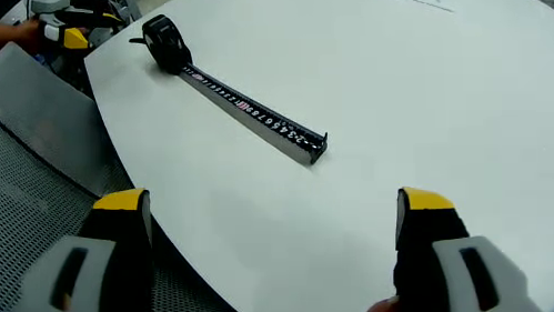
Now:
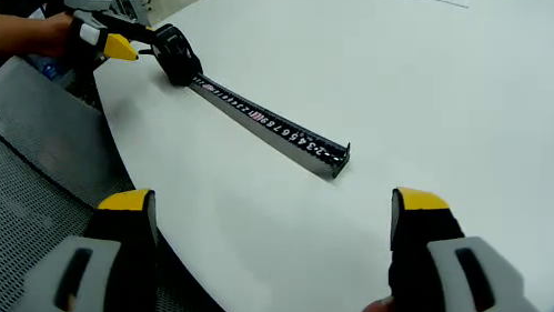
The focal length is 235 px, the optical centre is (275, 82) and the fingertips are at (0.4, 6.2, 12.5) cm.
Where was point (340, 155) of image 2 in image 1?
[318, 143]
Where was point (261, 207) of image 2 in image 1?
[245, 190]
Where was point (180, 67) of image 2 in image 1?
[171, 57]
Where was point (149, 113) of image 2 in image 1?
[140, 101]
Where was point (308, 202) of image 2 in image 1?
[289, 190]
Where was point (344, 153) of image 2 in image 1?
[322, 142]
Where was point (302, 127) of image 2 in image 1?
[284, 116]
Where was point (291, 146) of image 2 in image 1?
[274, 133]
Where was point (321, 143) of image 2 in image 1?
[301, 132]
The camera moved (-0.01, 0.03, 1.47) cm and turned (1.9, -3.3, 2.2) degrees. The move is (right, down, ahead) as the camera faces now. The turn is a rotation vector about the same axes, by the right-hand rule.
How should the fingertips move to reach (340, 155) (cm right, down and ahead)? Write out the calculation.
Same point in image 1: (318, 143)
Lens distortion: small
Corrected for the turn = (318, 143) rotated by (-1.9, 3.3, -2.2) degrees = (335, 150)
Parallax in x = 335 − 340 = -5 px, too small to triangulate
Depth ≈ 17.9 cm
Right of the camera ≈ 5.3 cm
Down from the camera ≈ 5.9 cm
From the fingertips = (right, down, depth) − fingertips = (5.3, 5.9, 17.9) − (0.4, 6.2, 12.5) = (4.9, -0.3, 5.4) cm
Between the fingers? no
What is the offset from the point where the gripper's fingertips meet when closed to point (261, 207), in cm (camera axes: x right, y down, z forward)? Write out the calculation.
Same point in image 1: (245, 190)
Lens distortion: too large to triangulate
Depth ≈ 17.3 cm
Right of the camera ≈ -1.1 cm
Down from the camera ≈ 10.2 cm
From the fingertips = (right, down, depth) − fingertips = (-1.1, 10.2, 17.3) − (0.4, 6.2, 12.5) = (-1.5, 4.0, 4.8) cm
Between the fingers? no
